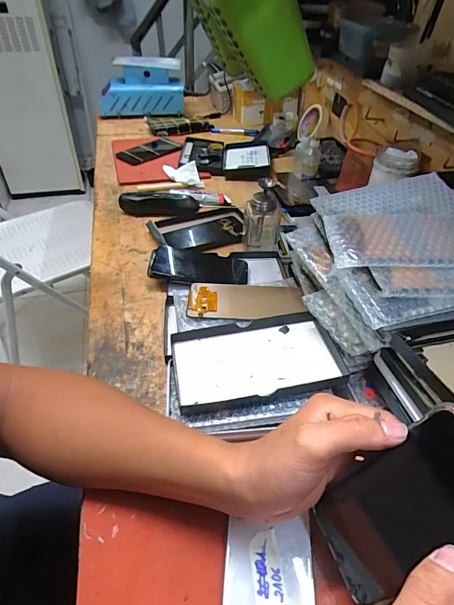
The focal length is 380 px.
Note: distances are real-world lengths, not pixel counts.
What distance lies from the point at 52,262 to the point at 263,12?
2.824ft

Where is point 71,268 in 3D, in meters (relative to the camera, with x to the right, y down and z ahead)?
(-0.413, -0.089, 0.995)

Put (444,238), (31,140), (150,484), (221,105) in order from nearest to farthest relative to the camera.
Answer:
(150,484) < (444,238) < (221,105) < (31,140)

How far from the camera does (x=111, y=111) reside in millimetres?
1000

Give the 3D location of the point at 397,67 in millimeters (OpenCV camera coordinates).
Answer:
(269, -370, 592)

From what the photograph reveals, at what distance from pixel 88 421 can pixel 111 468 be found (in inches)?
1.66

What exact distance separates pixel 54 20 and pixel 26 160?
61.4 cm

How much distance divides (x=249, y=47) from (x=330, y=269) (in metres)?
0.241

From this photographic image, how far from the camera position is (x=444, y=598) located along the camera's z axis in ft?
0.617

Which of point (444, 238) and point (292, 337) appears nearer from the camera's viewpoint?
point (444, 238)

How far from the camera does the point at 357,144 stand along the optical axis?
2.502 ft

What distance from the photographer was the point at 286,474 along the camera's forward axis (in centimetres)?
24.0

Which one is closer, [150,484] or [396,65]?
[150,484]

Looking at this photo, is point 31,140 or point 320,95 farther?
point 31,140

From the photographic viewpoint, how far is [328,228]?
0.407 m

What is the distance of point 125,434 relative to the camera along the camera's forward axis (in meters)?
0.303

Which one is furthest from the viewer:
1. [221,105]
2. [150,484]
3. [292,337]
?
[221,105]

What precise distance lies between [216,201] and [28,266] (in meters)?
0.576

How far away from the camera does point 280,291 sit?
52.1 cm

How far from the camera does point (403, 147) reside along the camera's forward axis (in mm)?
659

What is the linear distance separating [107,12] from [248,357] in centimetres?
183.3

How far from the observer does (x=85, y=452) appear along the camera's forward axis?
30.5cm

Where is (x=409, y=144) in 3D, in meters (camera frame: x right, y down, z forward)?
(0.317, -0.275, 0.654)
